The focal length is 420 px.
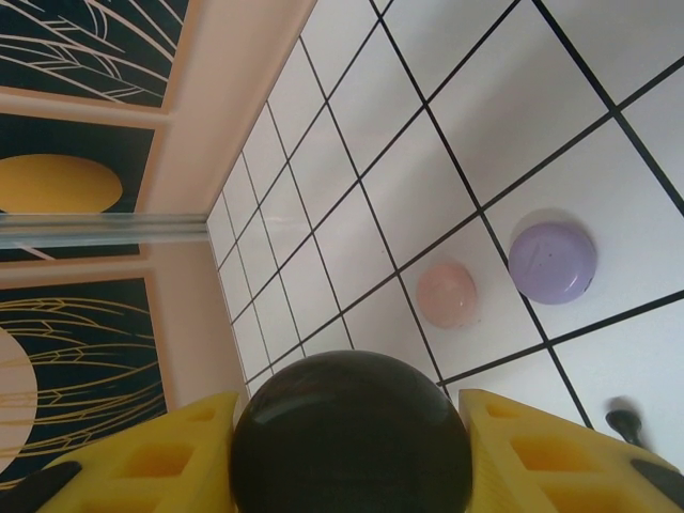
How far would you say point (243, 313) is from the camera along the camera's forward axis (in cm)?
66.0

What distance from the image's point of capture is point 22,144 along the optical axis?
53.3 centimetres

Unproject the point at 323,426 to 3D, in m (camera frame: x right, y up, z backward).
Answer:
(-0.003, -0.030, -0.076)

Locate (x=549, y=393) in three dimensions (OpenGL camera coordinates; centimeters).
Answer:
(13.3, -8.5, -26.8)

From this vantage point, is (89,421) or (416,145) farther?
(89,421)

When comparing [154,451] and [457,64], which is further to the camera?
[457,64]

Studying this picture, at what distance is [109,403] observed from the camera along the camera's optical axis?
62.7cm

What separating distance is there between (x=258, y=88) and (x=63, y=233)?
1.339 feet

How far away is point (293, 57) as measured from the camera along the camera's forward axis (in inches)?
19.24

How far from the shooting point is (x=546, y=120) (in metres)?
0.26

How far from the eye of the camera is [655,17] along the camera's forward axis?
0.21 metres

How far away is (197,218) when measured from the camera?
0.81m

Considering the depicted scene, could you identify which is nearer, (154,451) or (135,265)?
(154,451)

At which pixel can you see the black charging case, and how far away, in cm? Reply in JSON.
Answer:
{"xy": [352, 429], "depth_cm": 7.6}

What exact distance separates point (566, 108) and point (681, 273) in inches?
4.32

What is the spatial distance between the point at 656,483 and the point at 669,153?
21.2 centimetres

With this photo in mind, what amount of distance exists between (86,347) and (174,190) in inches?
11.27

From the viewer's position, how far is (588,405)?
24.9 centimetres
